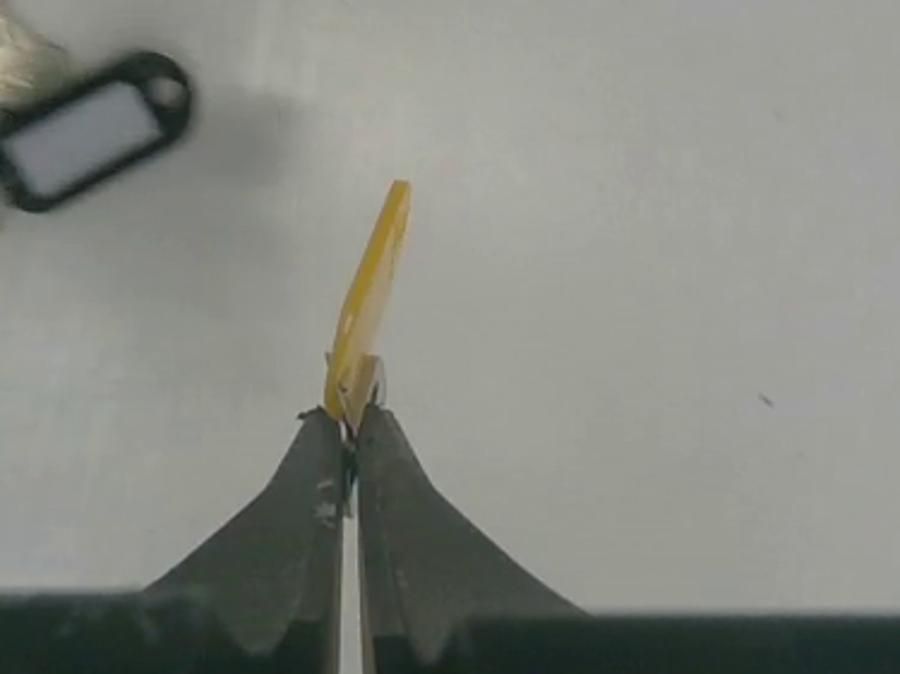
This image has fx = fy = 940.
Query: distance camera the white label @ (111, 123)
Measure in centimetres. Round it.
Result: 20 centimetres
